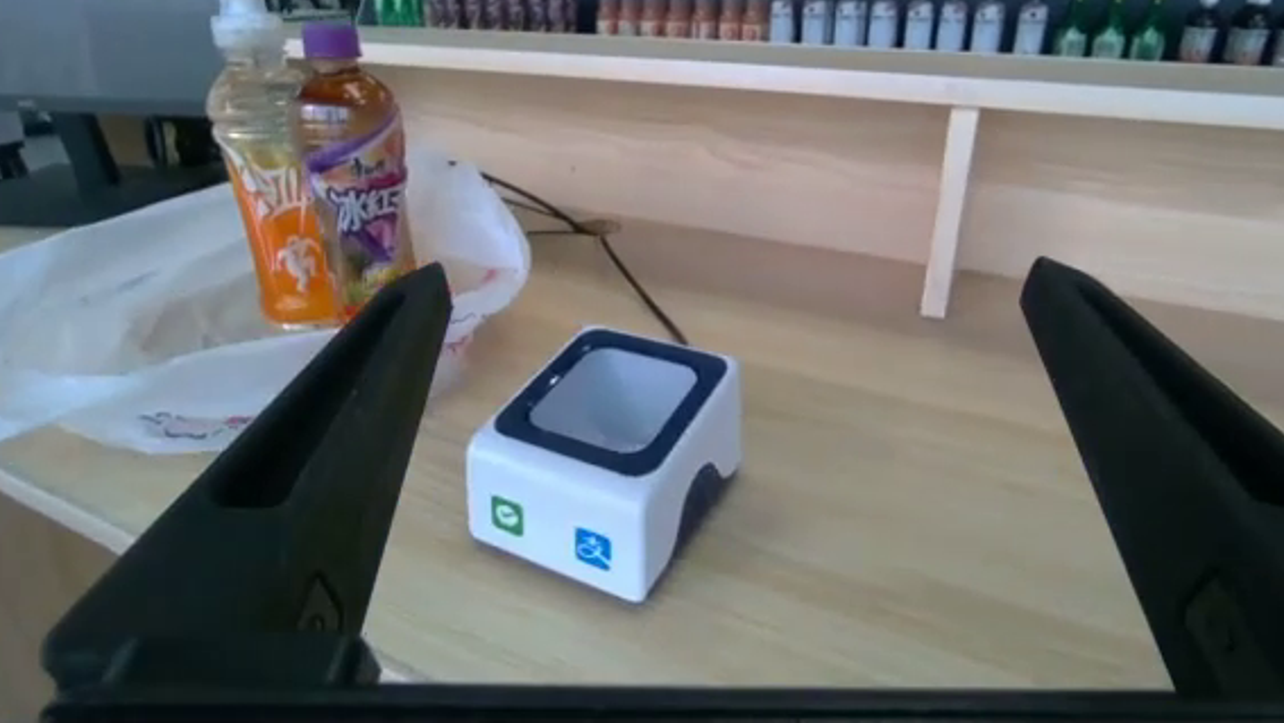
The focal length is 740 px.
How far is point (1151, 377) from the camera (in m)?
0.09
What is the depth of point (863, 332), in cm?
54.3
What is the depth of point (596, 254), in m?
0.68
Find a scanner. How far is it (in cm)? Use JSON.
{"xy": [608, 463], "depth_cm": 31.8}
